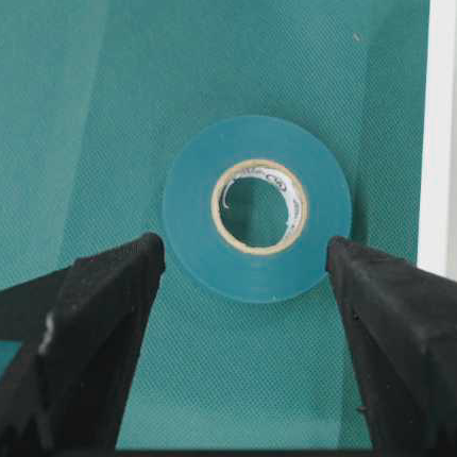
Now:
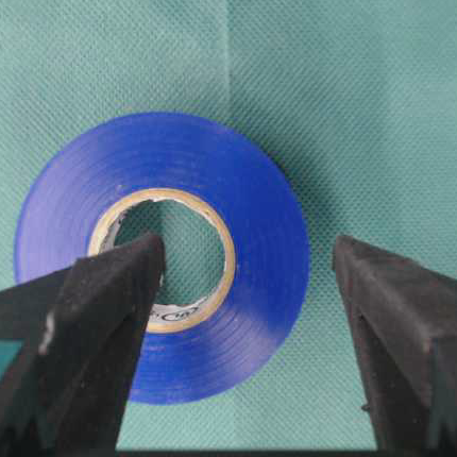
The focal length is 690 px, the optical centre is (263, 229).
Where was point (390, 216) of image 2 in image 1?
out of view
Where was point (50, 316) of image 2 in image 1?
on the gripper
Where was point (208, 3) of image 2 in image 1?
hidden
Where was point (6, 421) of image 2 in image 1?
on the gripper
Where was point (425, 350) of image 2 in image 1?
on the gripper
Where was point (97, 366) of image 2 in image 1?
on the gripper
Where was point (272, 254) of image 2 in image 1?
out of view
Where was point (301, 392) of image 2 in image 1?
out of view
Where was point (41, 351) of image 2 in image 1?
on the gripper
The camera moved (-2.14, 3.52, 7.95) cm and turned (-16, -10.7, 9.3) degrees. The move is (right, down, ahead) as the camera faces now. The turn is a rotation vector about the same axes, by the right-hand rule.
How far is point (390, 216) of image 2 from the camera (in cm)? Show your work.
Match in image 1: out of view, so can't triangulate
Depth ≈ 19.2 cm
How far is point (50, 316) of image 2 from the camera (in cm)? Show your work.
Match in image 1: it moves with the camera, so can't triangulate
Depth ≈ 9.6 cm
